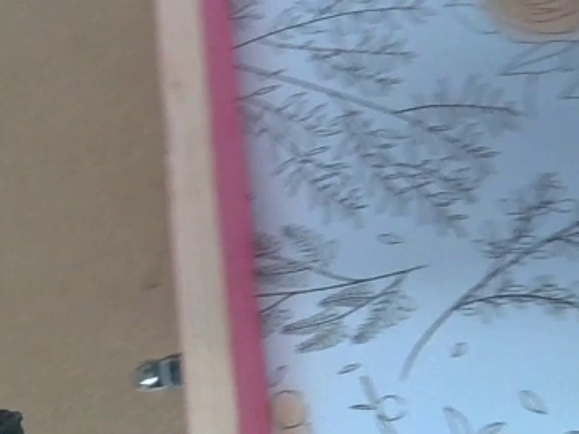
**Check: the spot at (212, 65) nearer than 10 cm to camera? (Y/N)**
N

**I want to know how far the spot at (181, 305) is from the spot at (197, 157). I need it in cm. Number only.**
4.0

**How far into the scene is the spot at (554, 313), counting from the camera in cm? Number only.**
16.7

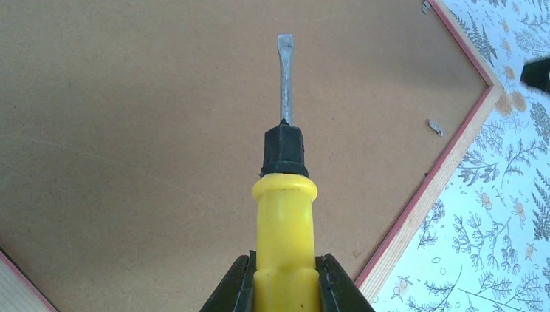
**Check: the yellow-handled screwdriver at pixel (286, 224) nearer than 10 cm to camera? (Y/N)**
Y

**I want to know how far the yellow-handled screwdriver at pixel (286, 224) is from the spot at (475, 266). I need it in cm. Number only.**
28.7

**How far into the scene is the spot at (475, 266), counting from the camera in cm? Number only.**
28.8

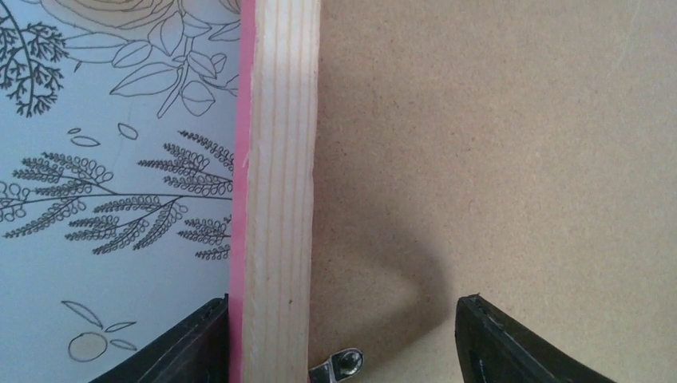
**Check: the spot at (386, 333) nearer than 4.7 cm to camera? (Y/N)**
N

**I want to know how far the metal clip at pixel (338, 366) is from the spot at (360, 90). I need it in cm. Number only.**
8.6

**How far into the scene is the metal clip at pixel (338, 366), counting from the camera in cm? Number only.**
10.6

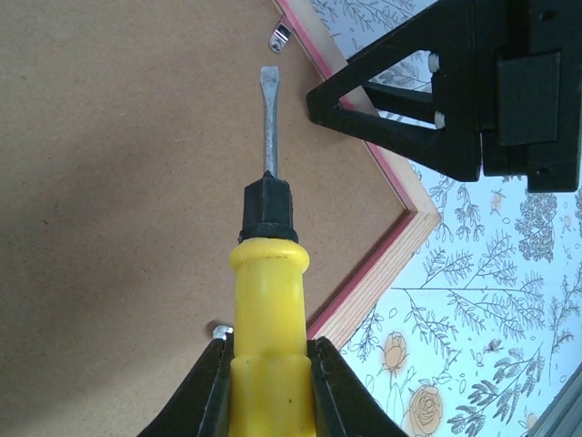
**Check: the metal clip at pixel (280, 36) nearer than 8.5 cm to camera? (Y/N)**
N

**I want to know how far the yellow-handled screwdriver at pixel (269, 273) is from the metal clip at pixel (280, 36). I need it in cm. Number only.**
14.6

**How far into the scene is the yellow-handled screwdriver at pixel (269, 273), counting from the camera in cm? Number only.**
8.5

